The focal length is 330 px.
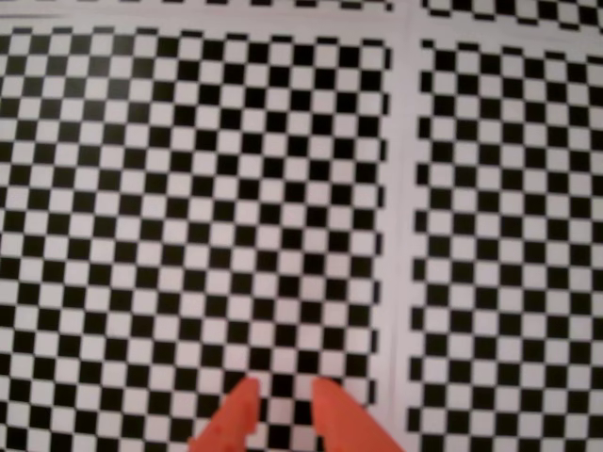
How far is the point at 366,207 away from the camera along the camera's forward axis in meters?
0.09

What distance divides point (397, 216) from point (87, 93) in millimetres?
93

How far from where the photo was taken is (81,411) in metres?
0.09

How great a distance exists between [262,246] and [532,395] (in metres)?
0.08

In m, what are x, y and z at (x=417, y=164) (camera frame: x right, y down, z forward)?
(0.033, -0.019, 0.092)

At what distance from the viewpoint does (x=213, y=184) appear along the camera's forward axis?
3.58 inches

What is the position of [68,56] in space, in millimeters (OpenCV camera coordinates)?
(-65, -49, 92)

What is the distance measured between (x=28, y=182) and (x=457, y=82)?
0.403ft

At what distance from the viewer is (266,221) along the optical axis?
0.09m

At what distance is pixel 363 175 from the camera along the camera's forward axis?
91 mm

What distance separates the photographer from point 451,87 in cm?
9.3

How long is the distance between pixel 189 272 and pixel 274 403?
0.04m

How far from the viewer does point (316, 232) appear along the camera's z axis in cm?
9.1

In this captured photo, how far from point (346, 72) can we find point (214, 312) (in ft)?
0.25

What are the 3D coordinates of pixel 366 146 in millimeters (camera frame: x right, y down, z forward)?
(19, -24, 91)

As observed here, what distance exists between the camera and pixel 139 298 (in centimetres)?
8.9

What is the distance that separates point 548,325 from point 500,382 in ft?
0.07

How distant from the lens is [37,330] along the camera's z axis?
0.289 feet
